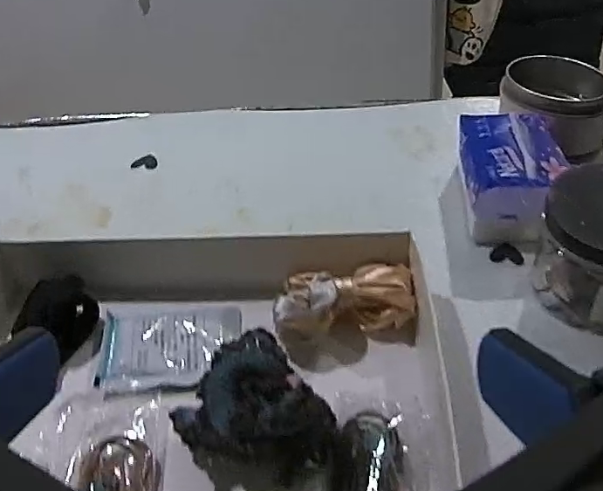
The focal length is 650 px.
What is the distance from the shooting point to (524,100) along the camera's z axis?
0.57 metres

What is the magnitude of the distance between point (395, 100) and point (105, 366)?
1.07 metres

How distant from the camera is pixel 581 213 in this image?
0.41 metres

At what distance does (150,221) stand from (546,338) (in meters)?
0.34

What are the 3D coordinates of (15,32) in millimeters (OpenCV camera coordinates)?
(-622, -451, 1256)

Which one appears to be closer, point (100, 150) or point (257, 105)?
point (100, 150)

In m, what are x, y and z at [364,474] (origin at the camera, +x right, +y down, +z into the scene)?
(0.036, 0.129, 0.348)

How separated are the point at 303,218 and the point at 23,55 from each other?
3.392 ft

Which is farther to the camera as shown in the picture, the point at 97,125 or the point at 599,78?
the point at 97,125

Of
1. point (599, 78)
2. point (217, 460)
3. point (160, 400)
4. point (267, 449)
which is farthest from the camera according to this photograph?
point (599, 78)

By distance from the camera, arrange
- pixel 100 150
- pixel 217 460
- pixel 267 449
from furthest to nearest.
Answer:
pixel 100 150, pixel 217 460, pixel 267 449

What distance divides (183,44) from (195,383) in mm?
1015

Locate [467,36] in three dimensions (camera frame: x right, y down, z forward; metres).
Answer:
(0.361, -0.442, 1.313)

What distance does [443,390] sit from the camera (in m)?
0.35

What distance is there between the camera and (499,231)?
0.50 m

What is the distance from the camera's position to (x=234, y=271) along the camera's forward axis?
47.5cm

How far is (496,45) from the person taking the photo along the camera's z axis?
132.2cm

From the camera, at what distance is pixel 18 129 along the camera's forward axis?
2.327 ft

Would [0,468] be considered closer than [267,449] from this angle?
Yes

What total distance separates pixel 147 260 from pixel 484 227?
0.26 m

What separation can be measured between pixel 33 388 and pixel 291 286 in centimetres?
33.5

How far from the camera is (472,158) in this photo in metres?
0.51

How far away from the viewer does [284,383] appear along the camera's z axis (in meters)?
0.36
